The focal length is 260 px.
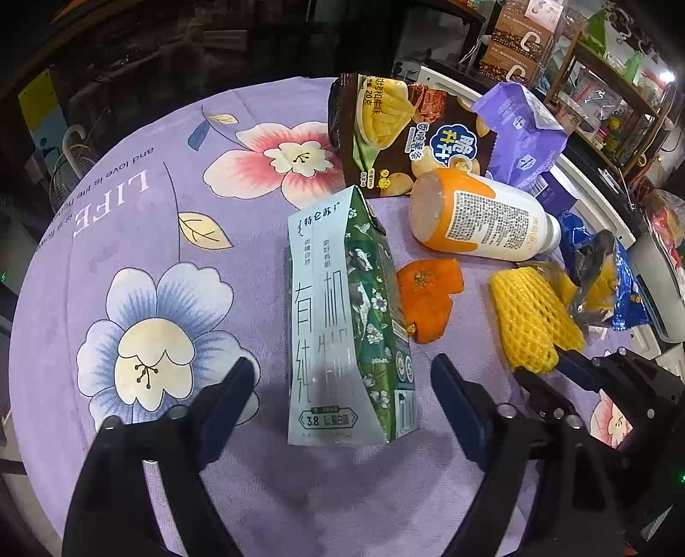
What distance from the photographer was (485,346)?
15.8 cm

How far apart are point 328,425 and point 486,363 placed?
0.12 m

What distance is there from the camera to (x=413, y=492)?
11.1 cm

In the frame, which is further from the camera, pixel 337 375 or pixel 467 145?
pixel 467 145

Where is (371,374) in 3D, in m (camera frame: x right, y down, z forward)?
(0.010, 0.030, 0.088)

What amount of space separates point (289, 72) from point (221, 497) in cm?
145.5

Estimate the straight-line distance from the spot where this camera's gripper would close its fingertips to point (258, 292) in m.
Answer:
0.07

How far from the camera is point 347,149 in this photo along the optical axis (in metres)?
0.17

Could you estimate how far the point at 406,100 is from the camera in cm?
14.3

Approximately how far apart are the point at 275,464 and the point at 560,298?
22.4 cm

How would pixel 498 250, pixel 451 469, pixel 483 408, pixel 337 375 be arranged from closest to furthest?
1. pixel 483 408
2. pixel 337 375
3. pixel 451 469
4. pixel 498 250

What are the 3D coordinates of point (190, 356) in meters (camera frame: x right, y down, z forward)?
(-0.089, 0.040, 0.131)

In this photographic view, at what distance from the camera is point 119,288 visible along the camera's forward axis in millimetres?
139

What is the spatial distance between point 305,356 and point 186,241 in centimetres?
13.2

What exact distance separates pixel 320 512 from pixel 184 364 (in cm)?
11.3

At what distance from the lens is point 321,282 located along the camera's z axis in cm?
11.2

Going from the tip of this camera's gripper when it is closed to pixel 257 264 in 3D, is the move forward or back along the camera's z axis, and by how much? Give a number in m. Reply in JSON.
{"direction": "forward", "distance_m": 0.034}

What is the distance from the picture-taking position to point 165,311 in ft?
0.46

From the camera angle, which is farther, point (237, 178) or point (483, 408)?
point (237, 178)

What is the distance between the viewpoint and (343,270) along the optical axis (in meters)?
0.11

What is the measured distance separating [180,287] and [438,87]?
2.617 ft

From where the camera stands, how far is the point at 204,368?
130mm

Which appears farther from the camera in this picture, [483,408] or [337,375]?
[337,375]

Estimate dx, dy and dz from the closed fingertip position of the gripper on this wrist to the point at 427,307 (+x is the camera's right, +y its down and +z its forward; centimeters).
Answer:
(4.9, -2.3, 1.8)

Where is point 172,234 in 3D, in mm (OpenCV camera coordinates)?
(-130, -41, 166)

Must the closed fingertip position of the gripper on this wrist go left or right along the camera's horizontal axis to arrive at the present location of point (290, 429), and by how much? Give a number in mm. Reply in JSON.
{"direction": "left", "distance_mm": 22}

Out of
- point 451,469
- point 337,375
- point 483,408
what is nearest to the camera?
point 483,408
